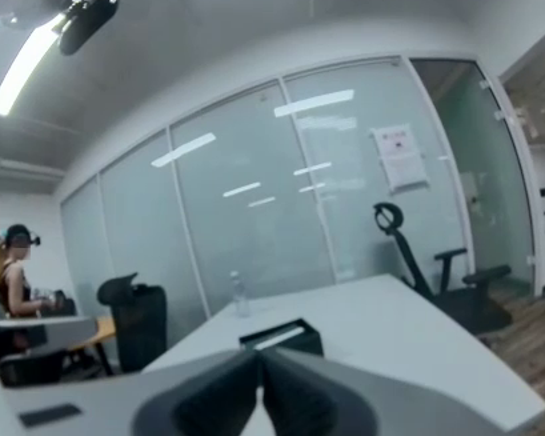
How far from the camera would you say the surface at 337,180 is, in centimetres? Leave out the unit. 141.6
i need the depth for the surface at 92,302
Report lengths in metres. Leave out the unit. 1.885
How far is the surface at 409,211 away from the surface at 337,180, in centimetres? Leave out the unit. 56.2
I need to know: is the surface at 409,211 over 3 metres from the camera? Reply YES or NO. NO.
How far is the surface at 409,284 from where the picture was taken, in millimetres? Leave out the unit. 1066
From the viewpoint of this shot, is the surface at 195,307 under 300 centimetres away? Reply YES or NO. YES.
